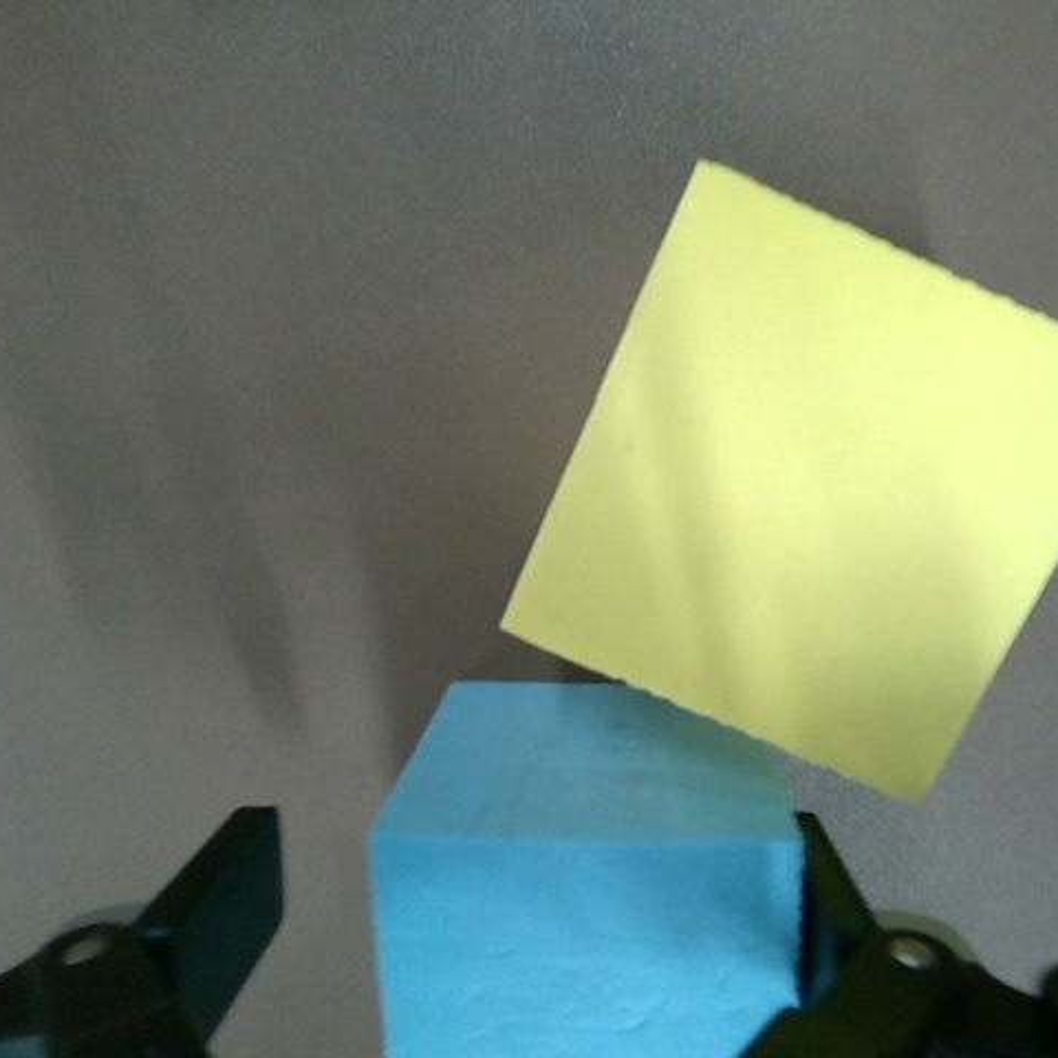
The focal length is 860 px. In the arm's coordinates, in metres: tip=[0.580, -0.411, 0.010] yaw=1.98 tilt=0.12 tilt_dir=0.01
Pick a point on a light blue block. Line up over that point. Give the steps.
Light blue block: pixel (585, 884)
Where the gripper would land: (526, 861)
Offset right in the picture ≈ 0.013 m
Offset up in the picture ≈ 0.024 m (measured parallel to the ground, though from here the point appears below the landing spot)
Picture right, in the arm's axes = (cos(yaw), sin(yaw)) = (cos(1.98), sin(1.98)) = (-0.398, 0.917)
Picture up, in the arm's axes = (-sin(yaw), cos(yaw)) = (-0.917, -0.398)
Move = offset right × picture right + offset up × picture up = 0.013 × (-0.398, 0.917) + 0.024 × (-0.917, -0.398) = (-0.027, 0.002) m
Target = tip + move = (0.580, -0.411) + (-0.027, 0.002) = (0.553, -0.409) m
Length of the move = √((-0.027)² + 0.002²) = 0.027 m
Lined up to begin with (within 0.02 m)? 0.027 ≥ 0.02, so no
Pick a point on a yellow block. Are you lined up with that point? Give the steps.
Yellow block: pixel (836, 477)
Where the gripper would land: (526, 861)
Offset right in the picture ≈ 0.045 m
Offset up in the picture ≈ 0.080 m
Picture right, in the arm's axes = (cos(yaw), sin(yaw)) = (cos(1.98), sin(1.98)) = (-0.398, 0.917)
Picture up, in the arm's axes = (-sin(yaw), cos(yaw)) = (-0.917, -0.398)
Move = offset right × picture right + offset up × picture up = 0.045 × (-0.398, 0.917) + 0.080 × (-0.917, -0.398) = (-0.091, 0.009) m
Target = tip + move = (0.580, -0.411) + (-0.091, 0.009) = (0.489, -0.402) m
Length of the move = √((-0.091)² + 0.009²) = 0.091 m
Lined up (within 0.02 m)? 0.091 ≥ 0.02, so no
